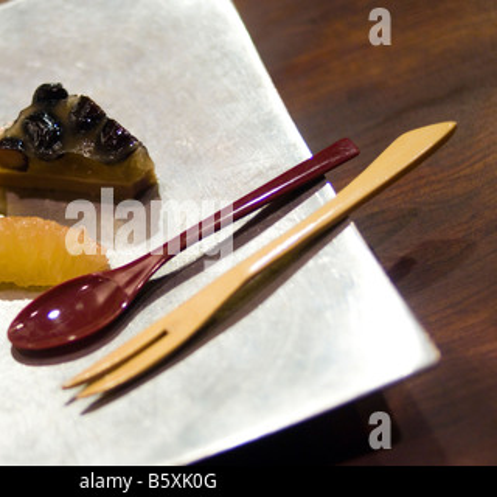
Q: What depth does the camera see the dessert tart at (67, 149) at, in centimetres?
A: The dessert tart at (67, 149) sits about 36.8 cm away.
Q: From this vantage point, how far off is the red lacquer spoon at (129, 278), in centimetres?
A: About 33.6 cm.
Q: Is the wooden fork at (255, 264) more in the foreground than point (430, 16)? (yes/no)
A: Yes
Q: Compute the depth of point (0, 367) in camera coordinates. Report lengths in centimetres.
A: The camera is 32.8 cm from point (0, 367).
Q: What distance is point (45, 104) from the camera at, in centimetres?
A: Somewhere near 37.6 cm.
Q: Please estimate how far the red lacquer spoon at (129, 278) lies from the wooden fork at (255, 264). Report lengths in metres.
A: Roughly 0.040 m.
